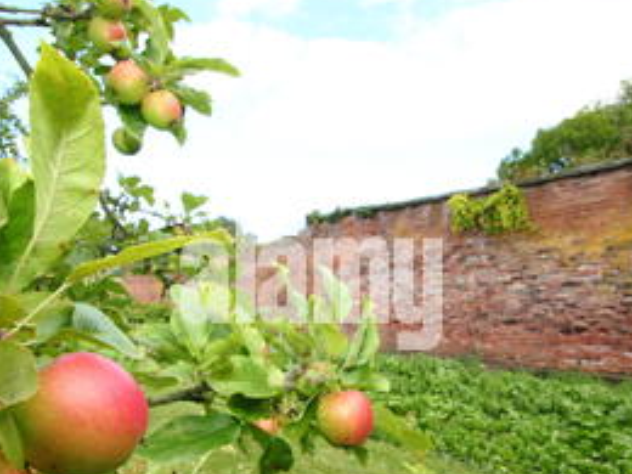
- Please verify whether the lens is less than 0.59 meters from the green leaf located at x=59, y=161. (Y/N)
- Y
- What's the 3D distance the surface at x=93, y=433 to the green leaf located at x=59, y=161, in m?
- 0.123 meters
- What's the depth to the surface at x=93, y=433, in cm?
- 32.3 centimeters
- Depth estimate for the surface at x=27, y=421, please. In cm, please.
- 32.4 centimeters
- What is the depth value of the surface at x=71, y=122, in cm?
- 30.9 centimeters
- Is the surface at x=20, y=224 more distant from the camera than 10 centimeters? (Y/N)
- Y
